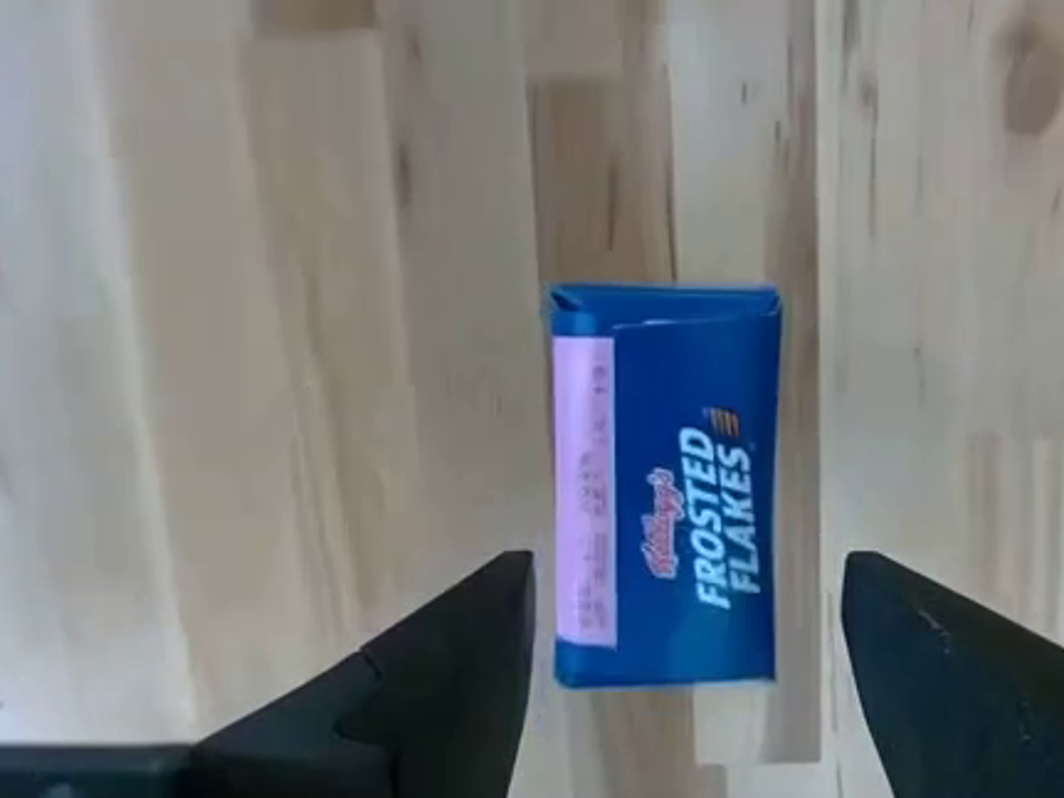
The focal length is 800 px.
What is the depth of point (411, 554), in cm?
27.3
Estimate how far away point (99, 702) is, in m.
0.288
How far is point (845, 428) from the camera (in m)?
0.261
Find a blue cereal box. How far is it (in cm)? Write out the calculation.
Location: (662, 349)
Opposite edges: (664, 285), (664, 683)
Apparent span = 683 - 285 = 398 px
Actual span ≈ 7.0 cm
Depth = focal length × actual span / apparent span = 800 × 7.0 / 398 = 14.1 cm
